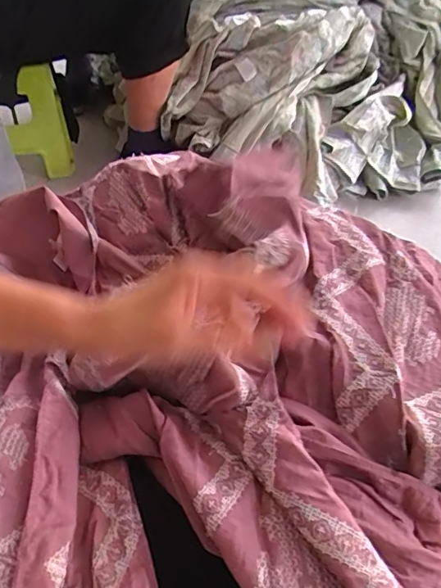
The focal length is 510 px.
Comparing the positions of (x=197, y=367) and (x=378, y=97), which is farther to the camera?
(x=378, y=97)

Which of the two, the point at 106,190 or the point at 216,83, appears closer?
the point at 106,190

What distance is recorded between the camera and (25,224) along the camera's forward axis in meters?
0.568

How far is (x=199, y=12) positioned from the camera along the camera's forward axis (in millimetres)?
1124

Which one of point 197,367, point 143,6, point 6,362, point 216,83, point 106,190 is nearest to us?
point 197,367

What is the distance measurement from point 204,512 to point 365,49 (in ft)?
3.762

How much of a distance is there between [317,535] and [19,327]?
0.254 metres

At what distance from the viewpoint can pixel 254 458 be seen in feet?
1.285

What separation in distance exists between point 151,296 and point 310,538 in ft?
0.682

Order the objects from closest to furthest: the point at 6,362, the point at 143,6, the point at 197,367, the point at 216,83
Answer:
the point at 197,367
the point at 6,362
the point at 143,6
the point at 216,83

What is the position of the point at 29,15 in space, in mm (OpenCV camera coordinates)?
(-384, -556, 1004)

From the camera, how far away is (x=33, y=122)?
1135 mm

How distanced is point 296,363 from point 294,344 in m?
0.017

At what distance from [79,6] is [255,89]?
1.281ft

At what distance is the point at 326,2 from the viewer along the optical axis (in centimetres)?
118.0

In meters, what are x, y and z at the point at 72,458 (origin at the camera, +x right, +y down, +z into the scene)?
(-0.121, 0.134, 0.404)

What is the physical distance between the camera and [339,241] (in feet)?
1.799

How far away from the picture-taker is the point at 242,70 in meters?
1.107

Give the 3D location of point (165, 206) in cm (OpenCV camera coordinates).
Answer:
(-6.2, -9.7, 56.5)

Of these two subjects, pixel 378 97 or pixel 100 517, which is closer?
pixel 100 517

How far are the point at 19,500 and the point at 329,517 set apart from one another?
23.4 centimetres

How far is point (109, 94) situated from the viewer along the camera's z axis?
140.2cm

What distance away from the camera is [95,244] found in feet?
1.741
